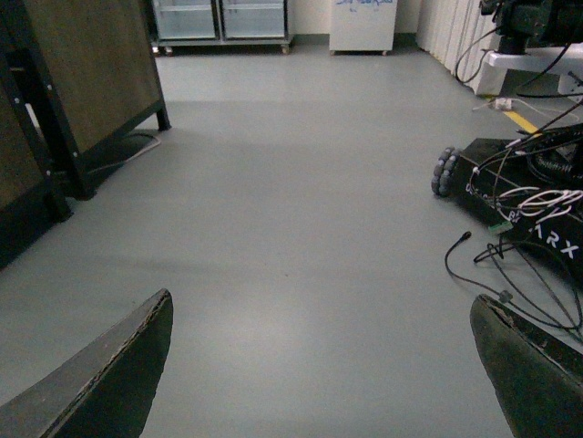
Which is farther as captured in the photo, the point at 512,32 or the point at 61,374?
the point at 512,32

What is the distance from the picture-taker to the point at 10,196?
92.3 centimetres

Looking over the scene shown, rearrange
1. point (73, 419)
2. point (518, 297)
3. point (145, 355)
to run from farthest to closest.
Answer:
1. point (518, 297)
2. point (145, 355)
3. point (73, 419)

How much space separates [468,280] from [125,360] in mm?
890

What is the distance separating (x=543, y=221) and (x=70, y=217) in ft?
4.147

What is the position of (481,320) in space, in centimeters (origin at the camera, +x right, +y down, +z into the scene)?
(5.0, 2.6, 9.5)

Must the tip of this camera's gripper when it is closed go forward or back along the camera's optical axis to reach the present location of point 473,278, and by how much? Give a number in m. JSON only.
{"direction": "forward", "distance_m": 0.744}

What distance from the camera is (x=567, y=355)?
0.074m

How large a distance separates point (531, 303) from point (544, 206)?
0.210 m

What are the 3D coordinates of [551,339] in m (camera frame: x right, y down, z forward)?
(0.057, 0.026, 0.079)

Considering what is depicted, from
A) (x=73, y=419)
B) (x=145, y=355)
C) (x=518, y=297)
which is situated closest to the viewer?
(x=73, y=419)

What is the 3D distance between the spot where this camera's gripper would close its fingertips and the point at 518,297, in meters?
0.838

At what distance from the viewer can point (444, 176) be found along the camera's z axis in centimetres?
106.4

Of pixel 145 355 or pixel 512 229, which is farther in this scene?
pixel 512 229

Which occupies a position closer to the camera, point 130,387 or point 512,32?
point 130,387

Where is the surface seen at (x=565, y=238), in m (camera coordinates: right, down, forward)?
(0.563, 0.031, 0.740)

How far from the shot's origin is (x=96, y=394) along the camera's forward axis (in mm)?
66

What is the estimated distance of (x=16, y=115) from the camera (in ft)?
3.049

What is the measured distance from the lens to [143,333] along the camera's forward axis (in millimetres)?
81

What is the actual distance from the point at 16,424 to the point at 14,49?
1.225 metres

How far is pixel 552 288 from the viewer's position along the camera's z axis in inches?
31.79

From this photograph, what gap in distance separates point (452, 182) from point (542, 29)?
41.4 centimetres

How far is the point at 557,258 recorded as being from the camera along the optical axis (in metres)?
0.763

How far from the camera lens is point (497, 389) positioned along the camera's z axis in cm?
8.9

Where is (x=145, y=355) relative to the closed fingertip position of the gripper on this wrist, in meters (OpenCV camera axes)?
(-0.041, 0.008, -0.018)

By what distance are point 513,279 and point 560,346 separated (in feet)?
2.941

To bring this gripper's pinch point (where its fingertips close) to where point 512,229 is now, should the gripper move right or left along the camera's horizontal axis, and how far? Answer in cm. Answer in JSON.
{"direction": "right", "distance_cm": 51.4}
